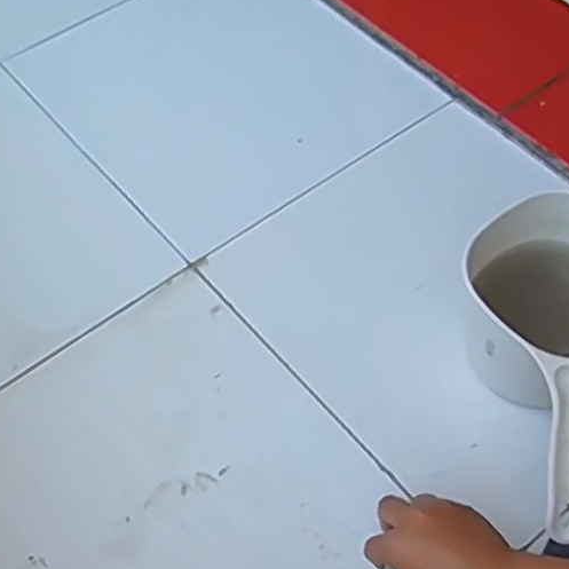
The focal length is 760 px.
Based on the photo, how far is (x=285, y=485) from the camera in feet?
2.00

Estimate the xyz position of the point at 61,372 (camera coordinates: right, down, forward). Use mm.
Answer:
(-200, 81, 685)

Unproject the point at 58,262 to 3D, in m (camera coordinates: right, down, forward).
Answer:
(-0.225, -0.019, 0.778)

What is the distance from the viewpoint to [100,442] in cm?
64.0

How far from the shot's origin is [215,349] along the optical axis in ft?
2.25

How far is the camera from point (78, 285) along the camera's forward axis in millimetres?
757

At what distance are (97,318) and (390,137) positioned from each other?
38.0cm

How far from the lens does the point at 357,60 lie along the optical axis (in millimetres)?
902

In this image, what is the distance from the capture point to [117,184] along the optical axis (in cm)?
82.6

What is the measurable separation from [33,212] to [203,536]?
1.337 feet

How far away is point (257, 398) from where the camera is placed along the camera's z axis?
0.66 meters

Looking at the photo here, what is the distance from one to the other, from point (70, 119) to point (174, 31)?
0.598 ft

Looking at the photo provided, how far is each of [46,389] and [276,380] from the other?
8.02 inches

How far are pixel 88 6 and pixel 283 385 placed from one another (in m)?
0.61

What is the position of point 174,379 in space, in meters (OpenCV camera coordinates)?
(-0.097, 0.086, 0.671)

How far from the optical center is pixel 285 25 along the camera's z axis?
0.95 metres

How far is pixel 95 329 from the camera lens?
0.71 metres

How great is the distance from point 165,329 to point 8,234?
22.4 cm
